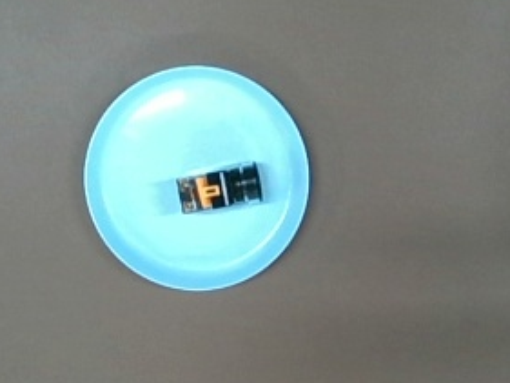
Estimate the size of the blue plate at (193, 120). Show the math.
Physical size ≈ 18.6 cm
Edges: (196, 66), (196, 289)
Size in the image = 289 - 66 = 223 px
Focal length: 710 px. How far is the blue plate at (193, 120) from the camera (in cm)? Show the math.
Depth = focal length * physical size / size in the image = 710 * 18.6 / 223 = 59.2 cm
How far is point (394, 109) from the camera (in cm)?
59.5
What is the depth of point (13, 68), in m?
0.586
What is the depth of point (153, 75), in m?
0.584
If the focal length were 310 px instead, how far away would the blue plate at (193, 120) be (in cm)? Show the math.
Depth = focal length * physical size / size in the image = 310 * 18.6 / 223 = 25.9 cm
